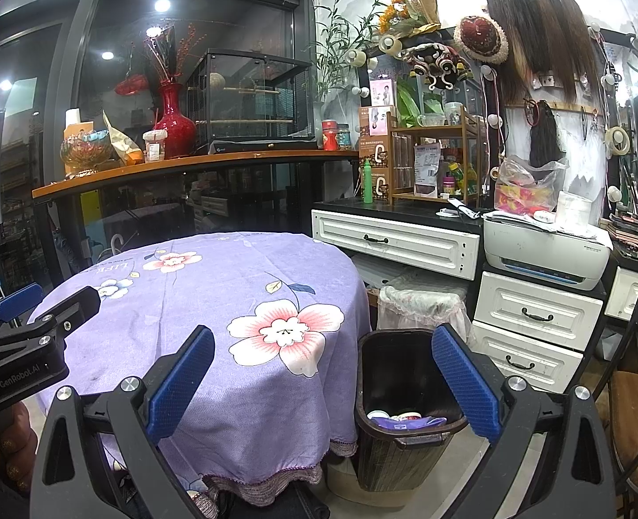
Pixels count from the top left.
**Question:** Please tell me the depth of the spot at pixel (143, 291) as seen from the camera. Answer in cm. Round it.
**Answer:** 46 centimetres

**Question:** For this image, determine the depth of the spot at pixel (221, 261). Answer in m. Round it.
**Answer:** 0.61 metres

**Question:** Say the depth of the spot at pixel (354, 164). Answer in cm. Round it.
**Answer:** 141 centimetres

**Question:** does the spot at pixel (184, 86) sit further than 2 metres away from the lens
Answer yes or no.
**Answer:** No

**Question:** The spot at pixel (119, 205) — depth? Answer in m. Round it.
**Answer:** 1.45 metres

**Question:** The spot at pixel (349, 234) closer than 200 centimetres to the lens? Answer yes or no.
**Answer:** Yes

